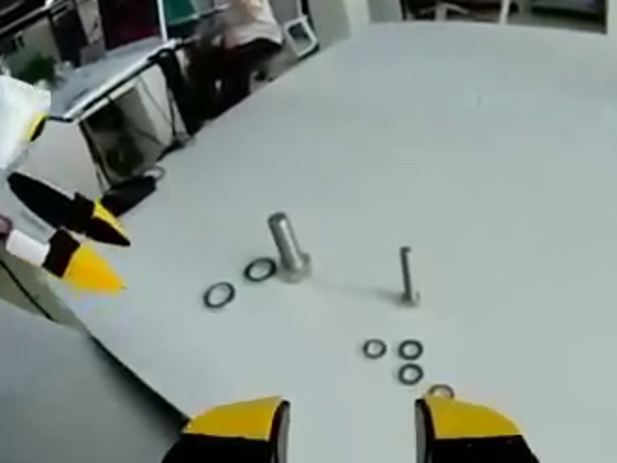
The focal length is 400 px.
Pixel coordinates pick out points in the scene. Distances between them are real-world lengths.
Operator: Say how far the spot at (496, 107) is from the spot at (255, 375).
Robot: 0.513m.
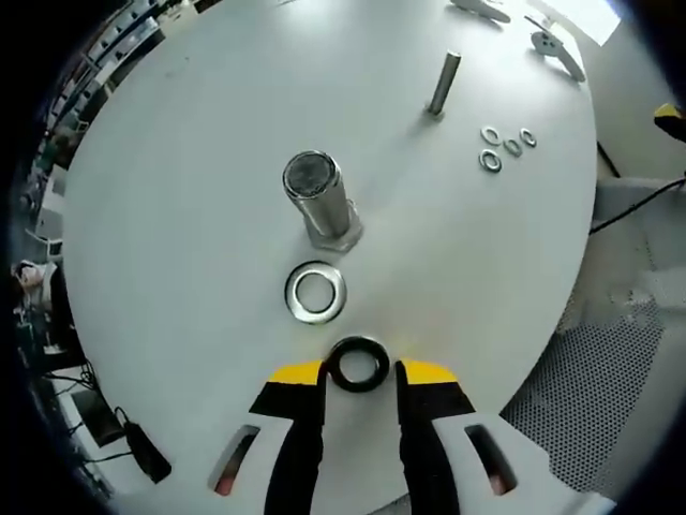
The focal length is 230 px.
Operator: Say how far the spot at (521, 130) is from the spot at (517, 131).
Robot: 0.007m.
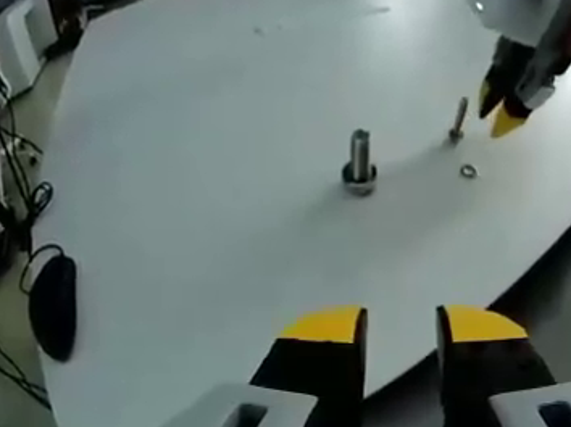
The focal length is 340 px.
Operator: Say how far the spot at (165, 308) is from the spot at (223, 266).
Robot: 0.072m.
